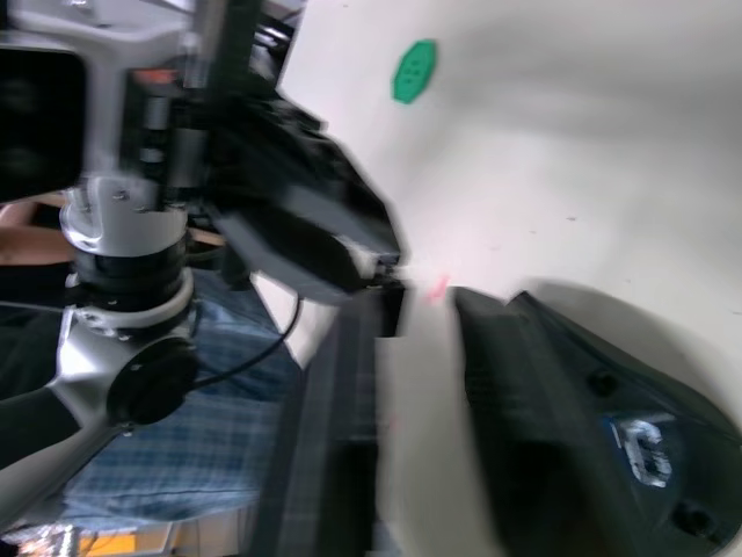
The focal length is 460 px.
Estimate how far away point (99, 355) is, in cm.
27.5
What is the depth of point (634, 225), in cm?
18.4
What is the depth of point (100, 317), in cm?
26.5
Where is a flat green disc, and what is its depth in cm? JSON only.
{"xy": [414, 70], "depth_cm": 33.6}
